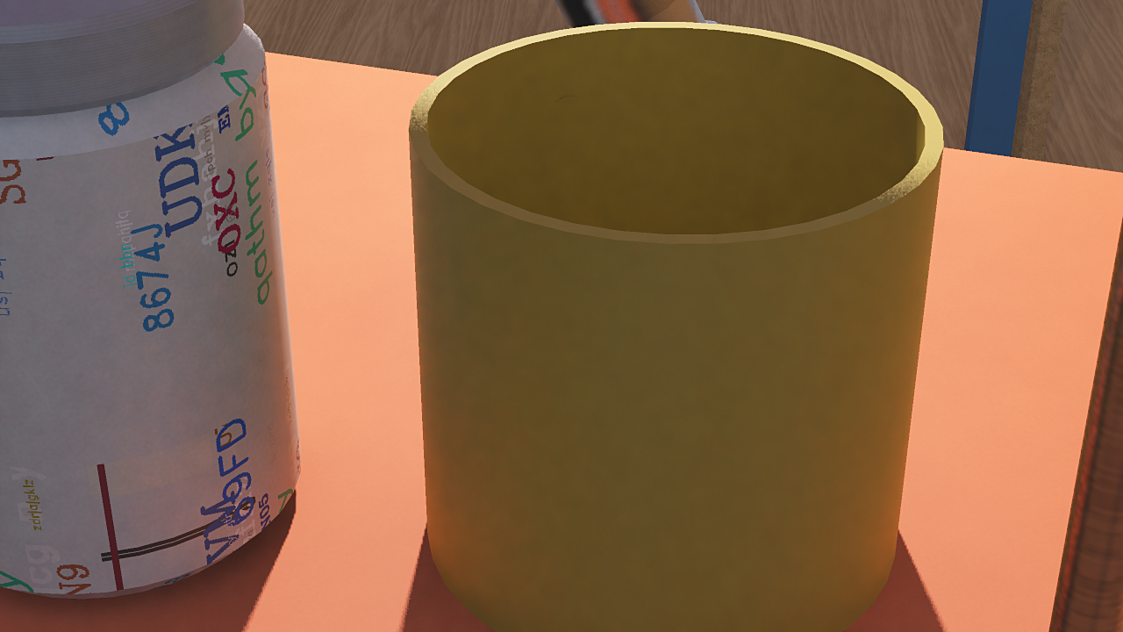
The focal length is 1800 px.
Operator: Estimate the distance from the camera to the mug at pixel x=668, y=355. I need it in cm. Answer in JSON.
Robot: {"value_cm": 27.9}
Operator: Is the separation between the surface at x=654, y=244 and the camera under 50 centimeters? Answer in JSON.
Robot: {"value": true}
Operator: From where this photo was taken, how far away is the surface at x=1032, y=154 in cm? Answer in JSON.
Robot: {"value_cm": 327.9}
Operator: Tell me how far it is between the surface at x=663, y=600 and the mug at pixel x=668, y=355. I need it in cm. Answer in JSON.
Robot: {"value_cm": 4.9}
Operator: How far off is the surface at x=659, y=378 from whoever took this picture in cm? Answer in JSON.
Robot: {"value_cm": 28.2}
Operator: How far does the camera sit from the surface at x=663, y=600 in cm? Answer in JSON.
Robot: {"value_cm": 30.4}
